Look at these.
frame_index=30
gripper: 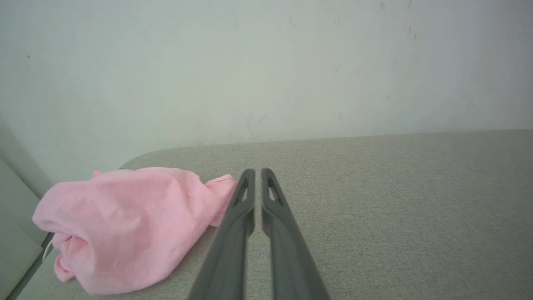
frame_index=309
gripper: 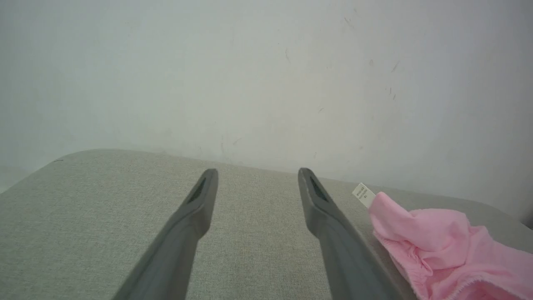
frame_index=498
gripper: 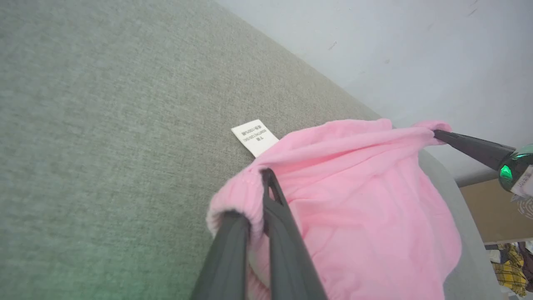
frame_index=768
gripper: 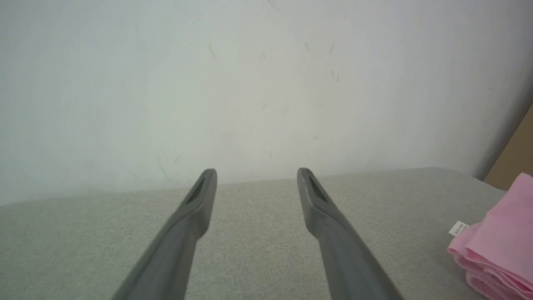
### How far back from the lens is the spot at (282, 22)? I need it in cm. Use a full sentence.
The camera is separated from the spot at (282, 22) by 41.7 cm.

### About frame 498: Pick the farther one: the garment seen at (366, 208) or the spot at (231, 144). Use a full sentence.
From the camera's viewpoint, the farther of the garment seen at (366, 208) and the spot at (231, 144) is the garment seen at (366, 208).

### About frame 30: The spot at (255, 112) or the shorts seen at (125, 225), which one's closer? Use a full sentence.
Between the shorts seen at (125, 225) and the spot at (255, 112), the one more in the foreground is the shorts seen at (125, 225).

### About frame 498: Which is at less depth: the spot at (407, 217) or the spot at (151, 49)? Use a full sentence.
Comparing the spot at (407, 217) and the spot at (151, 49), the smaller distance from the camera belongs to the spot at (151, 49).

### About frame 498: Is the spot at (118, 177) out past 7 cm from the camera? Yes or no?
yes

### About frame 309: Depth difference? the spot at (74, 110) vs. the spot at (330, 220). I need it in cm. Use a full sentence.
Taking the spot at (330, 220) as the reference, the spot at (74, 110) is farther away by 42.5 cm.

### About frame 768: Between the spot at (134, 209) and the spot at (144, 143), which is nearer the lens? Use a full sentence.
The spot at (144, 143) and the spot at (134, 209) differ in depth, and the closer of them is the spot at (134, 209).

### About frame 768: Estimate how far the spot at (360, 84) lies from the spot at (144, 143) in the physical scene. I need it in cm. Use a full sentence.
The distance separating the spot at (144, 143) and the spot at (360, 84) is roughly 53.3 cm.

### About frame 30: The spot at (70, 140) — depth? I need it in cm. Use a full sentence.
The estimated depth of the spot at (70, 140) from the camera is 60.6 cm.

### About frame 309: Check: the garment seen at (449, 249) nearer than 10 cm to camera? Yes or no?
no

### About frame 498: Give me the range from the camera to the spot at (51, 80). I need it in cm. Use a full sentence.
From the lens, the spot at (51, 80) is about 9.4 cm away.

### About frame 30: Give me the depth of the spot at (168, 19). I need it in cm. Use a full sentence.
The spot at (168, 19) appears at a camera distance of 45.0 cm.

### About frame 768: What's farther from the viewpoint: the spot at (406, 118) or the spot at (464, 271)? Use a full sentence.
As for the spot at (406, 118) and the spot at (464, 271), the farther away is the spot at (406, 118).

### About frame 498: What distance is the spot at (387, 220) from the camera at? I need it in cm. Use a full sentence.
The z-distance from the camera to the spot at (387, 220) is 17.0 cm.

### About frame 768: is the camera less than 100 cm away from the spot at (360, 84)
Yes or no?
yes

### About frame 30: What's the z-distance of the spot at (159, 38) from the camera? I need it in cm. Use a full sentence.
Along the camera's viewing axis, the spot at (159, 38) is 46.9 cm out.

